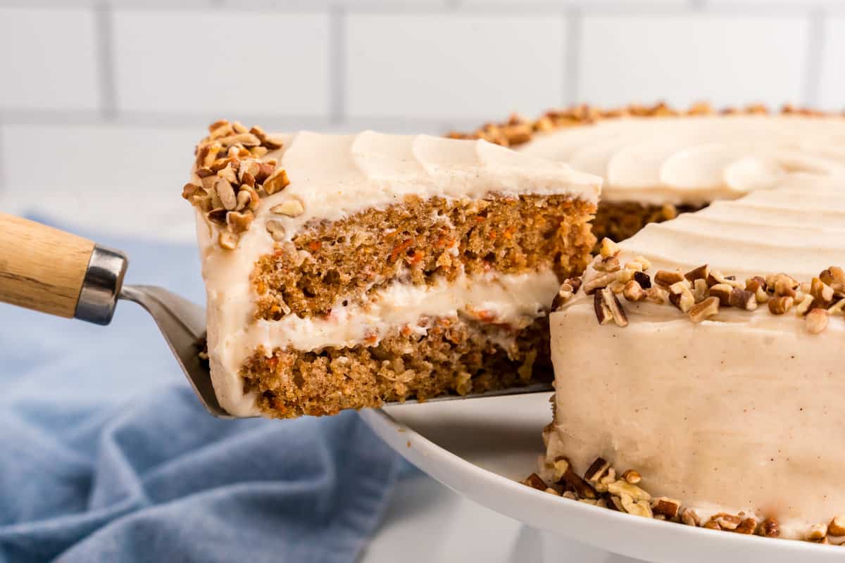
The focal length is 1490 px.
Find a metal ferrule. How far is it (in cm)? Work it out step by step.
Position in the image: (101, 285)
Opposite edges: (90, 321), (111, 249)
Apparent size = √((111 − 90)² + (321 − 249)²) = 75 px
Physical size ≈ 2.1 cm
Distance = focal length × physical size ÷ apparent size = 1490 × 2.1 ÷ 75 = 41.7 cm
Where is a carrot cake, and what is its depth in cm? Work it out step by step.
Position in the image: (379, 266)
Opposite edges: (203, 273), (588, 252)
Apparent size = √((588 − 203)² + (273 − 252)²) = 386 px
Physical size ≈ 10.6 cm
Distance = focal length × physical size ÷ apparent size = 1490 × 10.6 ÷ 386 = 40.9 cm
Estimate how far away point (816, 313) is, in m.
0.359
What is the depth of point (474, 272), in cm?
42.3
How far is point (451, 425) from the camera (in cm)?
42.5
